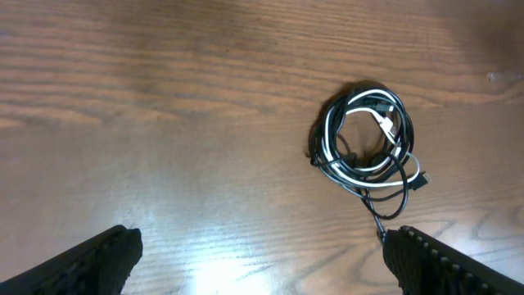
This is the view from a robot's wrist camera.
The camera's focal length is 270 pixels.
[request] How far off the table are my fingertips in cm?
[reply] The tips are 20.5 centimeters up.
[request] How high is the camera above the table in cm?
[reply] It's 29.4 centimeters up.
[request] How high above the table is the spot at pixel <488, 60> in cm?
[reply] It's 0.0 centimeters up.
